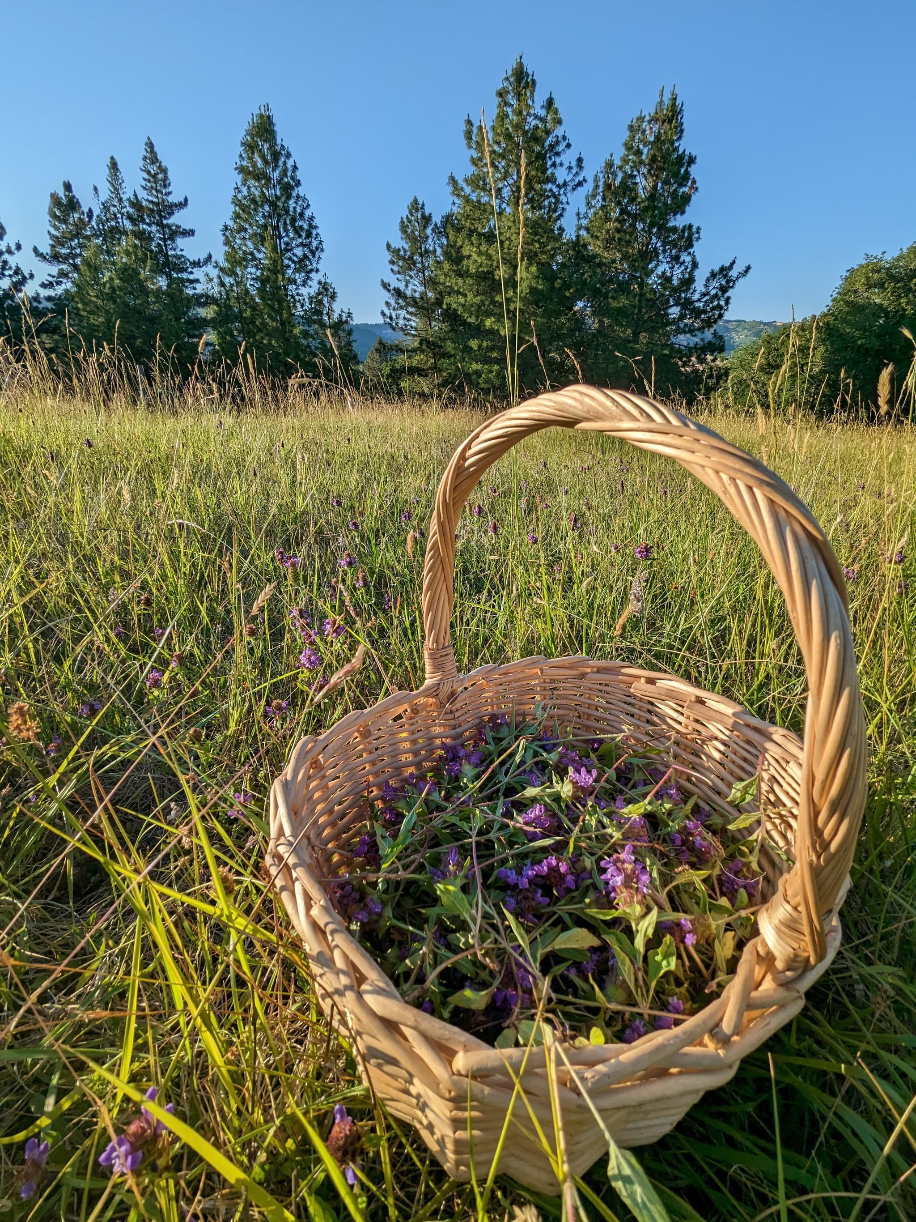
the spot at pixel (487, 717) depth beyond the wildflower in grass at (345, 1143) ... 30.7 cm.
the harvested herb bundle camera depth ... 46.4 cm.
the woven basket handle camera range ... 30.9 cm.
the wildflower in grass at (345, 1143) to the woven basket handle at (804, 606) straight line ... 32.2 cm.
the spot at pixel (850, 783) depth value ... 30.2 cm.
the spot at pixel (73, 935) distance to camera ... 47.8 cm.
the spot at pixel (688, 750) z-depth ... 58.5 cm.
